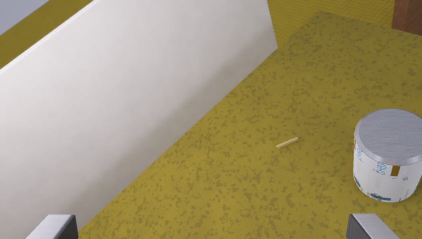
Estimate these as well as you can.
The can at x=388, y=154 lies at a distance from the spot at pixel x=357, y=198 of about 11 centimeters.
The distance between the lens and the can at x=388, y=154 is 30 centimeters.
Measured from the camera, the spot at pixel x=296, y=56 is 58 centimeters away.
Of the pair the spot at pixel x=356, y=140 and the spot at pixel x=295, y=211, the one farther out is the spot at pixel x=295, y=211.
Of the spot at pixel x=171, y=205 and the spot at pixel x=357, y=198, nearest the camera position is the spot at pixel x=357, y=198.
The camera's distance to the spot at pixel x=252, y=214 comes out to 42 centimeters.
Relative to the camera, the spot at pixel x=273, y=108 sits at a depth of 53 centimeters.
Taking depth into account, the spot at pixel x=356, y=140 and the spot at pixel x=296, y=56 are 30 centimeters apart.
